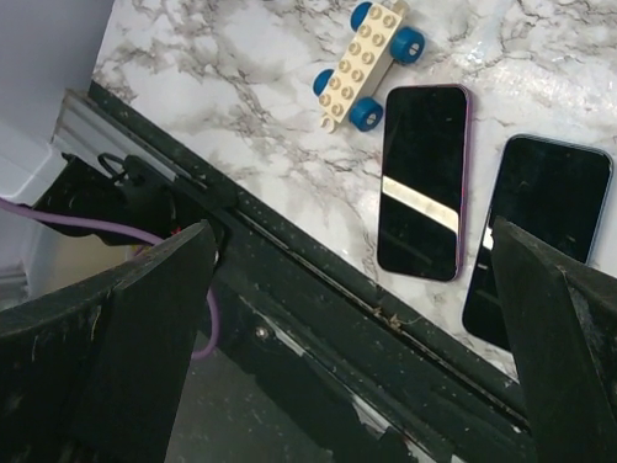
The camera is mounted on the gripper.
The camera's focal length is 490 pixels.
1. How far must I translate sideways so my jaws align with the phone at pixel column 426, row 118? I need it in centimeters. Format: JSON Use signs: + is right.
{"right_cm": 4.9}
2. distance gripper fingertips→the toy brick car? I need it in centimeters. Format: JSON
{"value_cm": 25.3}
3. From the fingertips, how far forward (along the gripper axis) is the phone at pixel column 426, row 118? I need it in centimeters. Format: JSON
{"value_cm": 18.5}
